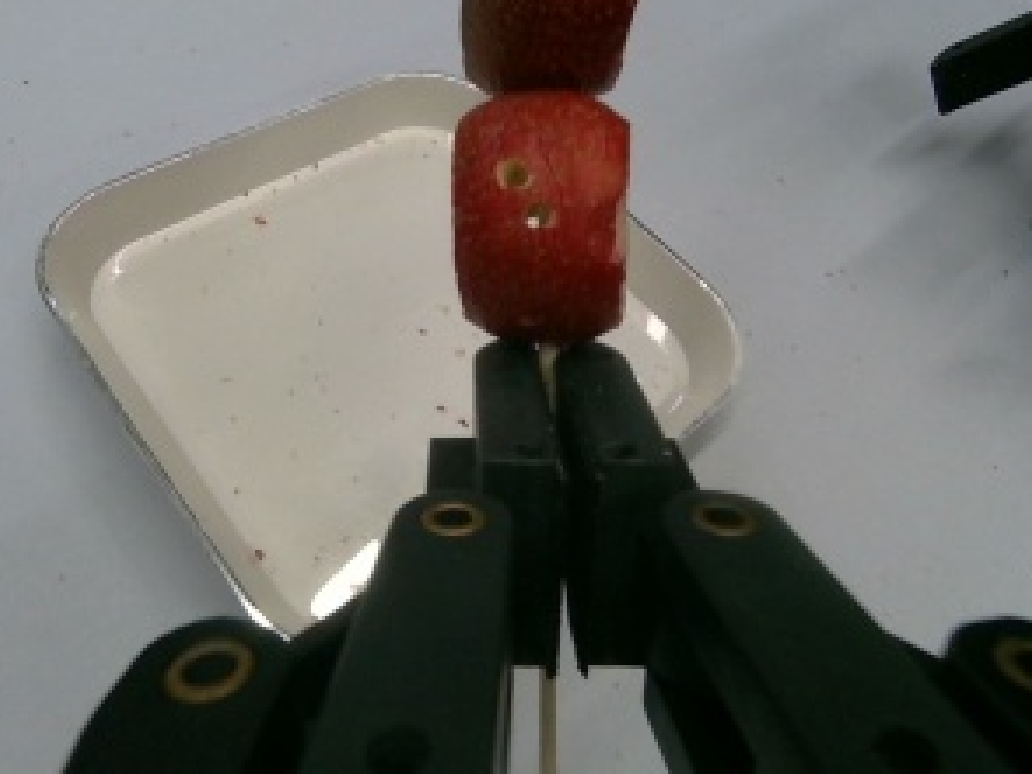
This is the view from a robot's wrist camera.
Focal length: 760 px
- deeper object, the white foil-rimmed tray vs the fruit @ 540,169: white foil-rimmed tray
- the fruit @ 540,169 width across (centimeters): 2.0
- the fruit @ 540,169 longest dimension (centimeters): 2.9
